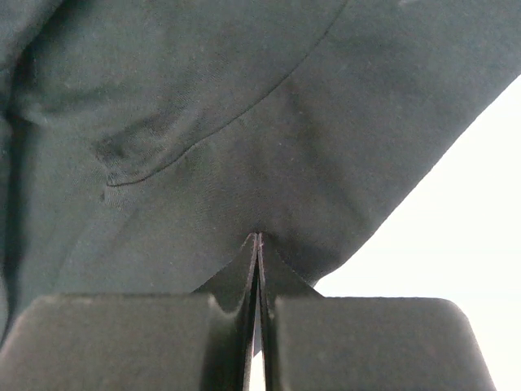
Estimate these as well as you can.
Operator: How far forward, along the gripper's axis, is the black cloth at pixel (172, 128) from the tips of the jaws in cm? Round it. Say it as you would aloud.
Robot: Three centimetres
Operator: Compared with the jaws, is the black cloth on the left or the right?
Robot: Left
